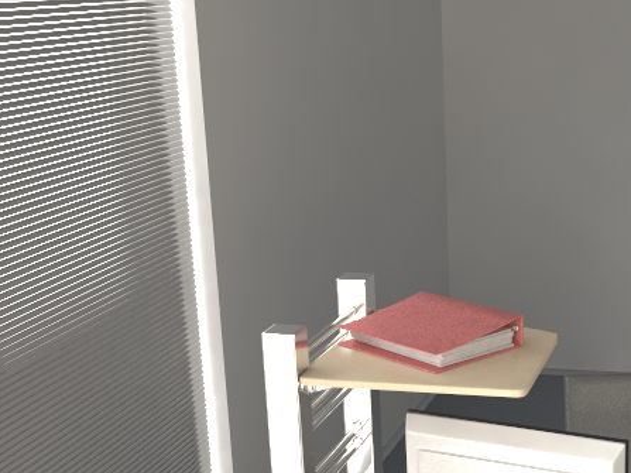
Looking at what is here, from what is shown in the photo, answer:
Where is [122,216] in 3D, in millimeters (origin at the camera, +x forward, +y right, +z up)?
(3779, -568, 55)

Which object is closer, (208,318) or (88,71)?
(88,71)

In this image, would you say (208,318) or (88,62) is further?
(208,318)

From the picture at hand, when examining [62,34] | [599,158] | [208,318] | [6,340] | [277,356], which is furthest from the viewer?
[599,158]

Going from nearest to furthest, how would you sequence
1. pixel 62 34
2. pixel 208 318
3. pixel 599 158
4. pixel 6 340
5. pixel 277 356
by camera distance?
pixel 277 356
pixel 6 340
pixel 62 34
pixel 208 318
pixel 599 158

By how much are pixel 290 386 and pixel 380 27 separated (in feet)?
11.7

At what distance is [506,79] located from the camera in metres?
6.89

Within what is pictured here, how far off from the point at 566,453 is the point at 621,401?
1.26m

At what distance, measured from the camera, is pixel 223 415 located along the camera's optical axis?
171 inches

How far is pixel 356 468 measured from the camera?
122 inches

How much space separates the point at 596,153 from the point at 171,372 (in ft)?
11.4

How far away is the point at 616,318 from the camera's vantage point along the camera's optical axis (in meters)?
6.94

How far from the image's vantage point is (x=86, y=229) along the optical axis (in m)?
3.59

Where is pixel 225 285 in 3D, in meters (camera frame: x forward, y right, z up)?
(4.31, -0.31, -0.17)

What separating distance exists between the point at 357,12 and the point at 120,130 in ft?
6.81

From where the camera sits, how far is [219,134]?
14.0 ft

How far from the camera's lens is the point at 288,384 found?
8.44 feet

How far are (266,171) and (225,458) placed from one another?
3.45 ft

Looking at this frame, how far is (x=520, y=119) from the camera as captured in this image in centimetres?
691

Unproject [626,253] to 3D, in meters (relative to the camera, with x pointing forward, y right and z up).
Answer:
(6.85, 1.72, -0.09)

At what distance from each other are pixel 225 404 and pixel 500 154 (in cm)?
314

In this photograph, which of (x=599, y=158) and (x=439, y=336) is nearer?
(x=439, y=336)

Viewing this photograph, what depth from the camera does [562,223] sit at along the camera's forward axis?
694cm
